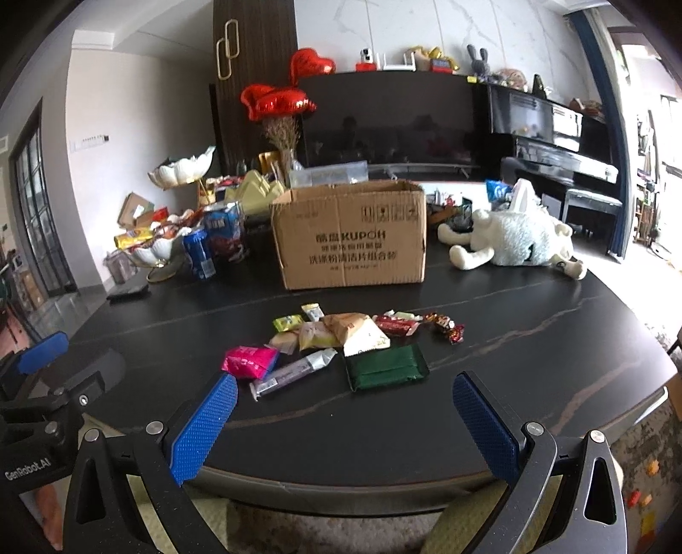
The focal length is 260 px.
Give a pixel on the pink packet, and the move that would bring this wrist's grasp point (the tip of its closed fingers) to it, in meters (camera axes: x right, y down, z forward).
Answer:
(248,361), offset (-0.109, 0.040, 0.145)

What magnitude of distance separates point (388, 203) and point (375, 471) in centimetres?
32.3

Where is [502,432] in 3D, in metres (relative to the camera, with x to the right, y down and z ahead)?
(0.050, 0.044, 0.064)

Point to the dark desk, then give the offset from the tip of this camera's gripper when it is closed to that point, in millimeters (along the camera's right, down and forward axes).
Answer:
(533, 341), offset (252, 28, 154)

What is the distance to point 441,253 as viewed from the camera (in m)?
0.52

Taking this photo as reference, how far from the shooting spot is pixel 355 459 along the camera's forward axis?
19.9cm

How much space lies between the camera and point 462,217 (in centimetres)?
58.5

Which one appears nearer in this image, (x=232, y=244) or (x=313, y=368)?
(x=313, y=368)

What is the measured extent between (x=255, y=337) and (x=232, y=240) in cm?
29.6

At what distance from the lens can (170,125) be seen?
2.13 meters

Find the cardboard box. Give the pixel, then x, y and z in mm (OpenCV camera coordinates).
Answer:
[350, 239], at (8, -79, 381)

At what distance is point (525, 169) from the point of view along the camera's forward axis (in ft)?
4.97

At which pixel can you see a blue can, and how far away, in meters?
(198, 254), 0.482 meters

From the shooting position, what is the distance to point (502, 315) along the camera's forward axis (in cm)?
33.6

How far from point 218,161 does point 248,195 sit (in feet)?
7.65

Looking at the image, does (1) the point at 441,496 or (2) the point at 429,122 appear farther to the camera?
(2) the point at 429,122

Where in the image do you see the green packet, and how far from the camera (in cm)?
(386, 372), 27.1 cm

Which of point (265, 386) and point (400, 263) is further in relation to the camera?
point (400, 263)

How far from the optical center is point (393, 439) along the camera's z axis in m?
0.21

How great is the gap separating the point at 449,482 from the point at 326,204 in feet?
1.18

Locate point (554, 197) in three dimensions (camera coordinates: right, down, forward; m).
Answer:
(1.417, -0.651, 1.263)

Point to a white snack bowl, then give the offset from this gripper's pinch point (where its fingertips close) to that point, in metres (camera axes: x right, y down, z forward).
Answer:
(160, 247), offset (-0.407, -0.137, 0.339)

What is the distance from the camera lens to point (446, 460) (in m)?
0.18
